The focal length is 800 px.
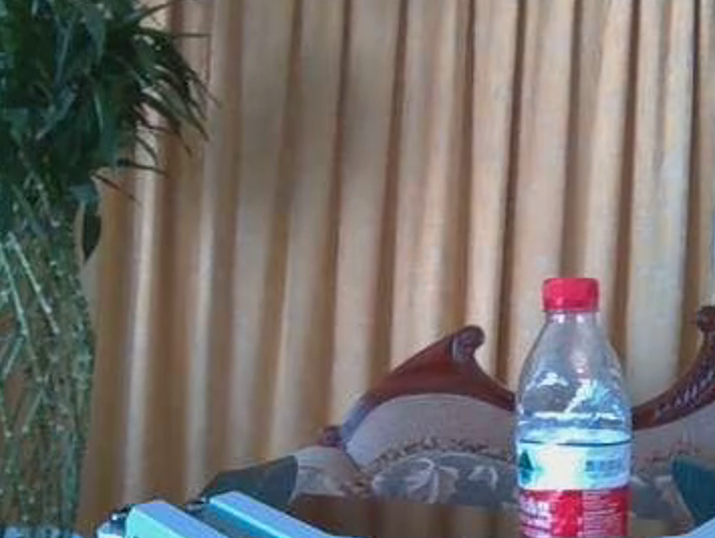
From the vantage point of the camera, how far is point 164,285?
8.356 feet

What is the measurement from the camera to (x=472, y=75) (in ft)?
7.882

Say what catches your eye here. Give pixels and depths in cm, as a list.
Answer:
- bottle (573, 420): 41.7 cm

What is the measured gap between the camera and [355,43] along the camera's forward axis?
96.91 inches

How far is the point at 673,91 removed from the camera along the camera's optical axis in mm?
2264

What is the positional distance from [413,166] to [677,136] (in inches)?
31.15

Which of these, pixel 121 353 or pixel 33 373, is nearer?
pixel 33 373

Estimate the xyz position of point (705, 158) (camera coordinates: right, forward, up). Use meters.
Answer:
(1.030, 2.252, 0.330)

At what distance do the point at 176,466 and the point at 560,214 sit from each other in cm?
142.0

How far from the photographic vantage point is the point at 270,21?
2505 mm

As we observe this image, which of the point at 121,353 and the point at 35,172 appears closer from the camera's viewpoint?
the point at 35,172

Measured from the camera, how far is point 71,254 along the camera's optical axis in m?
1.958

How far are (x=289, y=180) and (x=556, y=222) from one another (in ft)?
2.724

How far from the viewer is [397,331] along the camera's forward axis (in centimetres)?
245.1

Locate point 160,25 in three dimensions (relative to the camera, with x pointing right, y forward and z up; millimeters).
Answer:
(-604, 2547, 754)

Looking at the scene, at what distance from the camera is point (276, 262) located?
250.5cm

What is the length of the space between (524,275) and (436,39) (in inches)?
30.22
